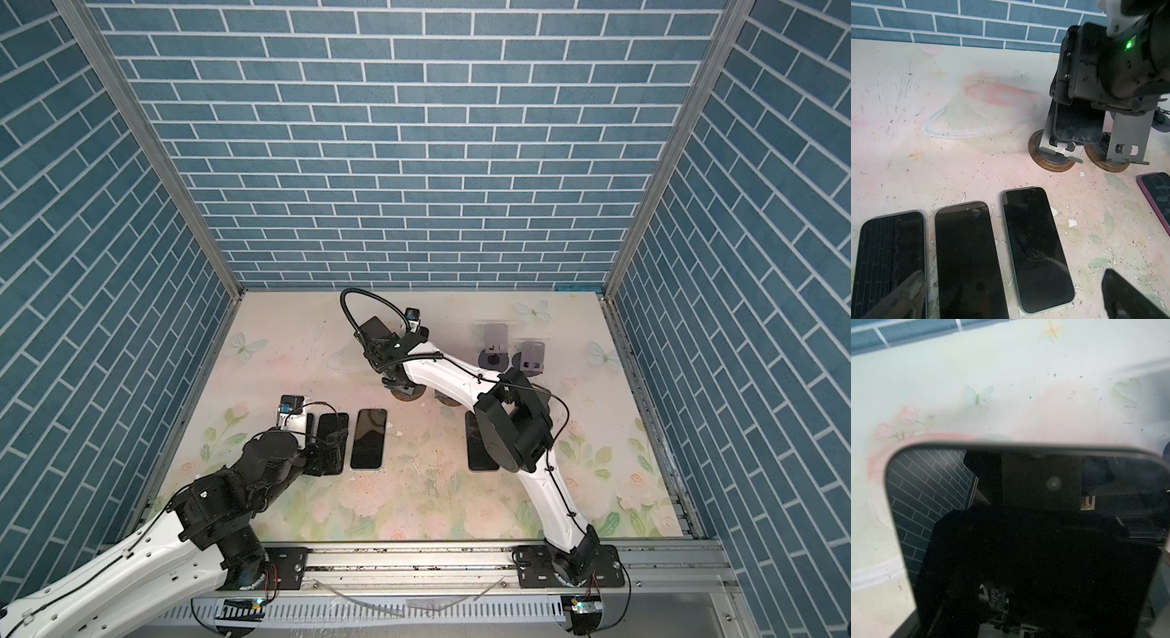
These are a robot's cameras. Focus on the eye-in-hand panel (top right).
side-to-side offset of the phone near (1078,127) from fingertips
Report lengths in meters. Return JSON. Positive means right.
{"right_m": 0.09}
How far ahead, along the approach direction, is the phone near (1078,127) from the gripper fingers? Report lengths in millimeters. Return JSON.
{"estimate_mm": 173}
